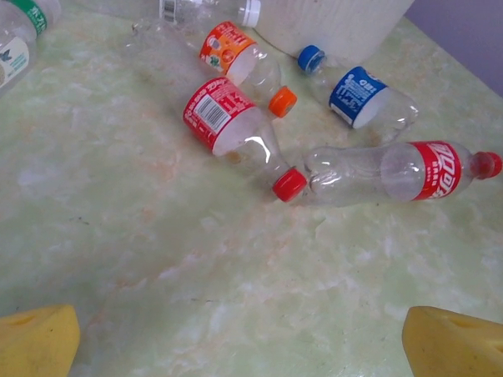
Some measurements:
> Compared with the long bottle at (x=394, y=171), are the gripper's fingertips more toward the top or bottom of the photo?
bottom
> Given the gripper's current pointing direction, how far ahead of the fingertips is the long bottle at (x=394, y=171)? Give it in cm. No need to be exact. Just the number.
22
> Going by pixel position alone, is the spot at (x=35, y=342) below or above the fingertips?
below
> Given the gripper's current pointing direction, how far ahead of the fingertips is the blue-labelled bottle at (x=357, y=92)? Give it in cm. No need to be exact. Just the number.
31
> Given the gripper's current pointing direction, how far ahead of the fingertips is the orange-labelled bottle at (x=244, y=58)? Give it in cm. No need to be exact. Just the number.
30
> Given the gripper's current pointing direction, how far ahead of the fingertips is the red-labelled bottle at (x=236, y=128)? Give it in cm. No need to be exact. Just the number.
21
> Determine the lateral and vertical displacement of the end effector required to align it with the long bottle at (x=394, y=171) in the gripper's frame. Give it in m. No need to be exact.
0.15 right and 0.05 down
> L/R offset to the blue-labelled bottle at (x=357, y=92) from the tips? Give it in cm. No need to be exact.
13 right
